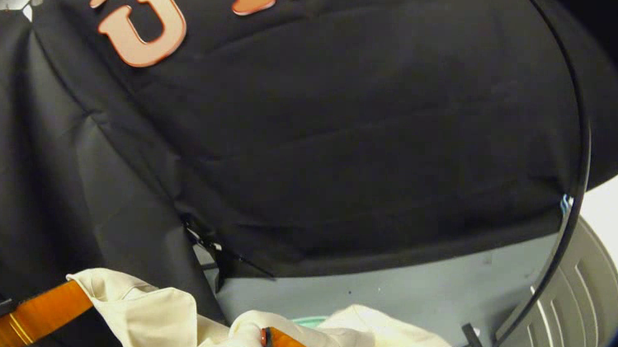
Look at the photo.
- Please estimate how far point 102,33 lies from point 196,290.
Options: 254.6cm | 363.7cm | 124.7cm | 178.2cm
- 124.7cm
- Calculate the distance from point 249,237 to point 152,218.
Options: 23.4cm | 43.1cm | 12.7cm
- 43.1cm
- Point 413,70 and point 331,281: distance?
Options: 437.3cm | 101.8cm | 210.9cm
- 101.8cm
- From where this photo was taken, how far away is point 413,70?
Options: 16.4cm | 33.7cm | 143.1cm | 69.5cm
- 69.5cm
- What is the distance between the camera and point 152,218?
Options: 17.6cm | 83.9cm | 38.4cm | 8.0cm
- 83.9cm
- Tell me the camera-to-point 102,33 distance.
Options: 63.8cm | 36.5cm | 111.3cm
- 63.8cm
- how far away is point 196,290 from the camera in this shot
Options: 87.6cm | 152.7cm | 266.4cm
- 87.6cm
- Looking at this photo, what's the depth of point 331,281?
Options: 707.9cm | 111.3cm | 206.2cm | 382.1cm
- 111.3cm
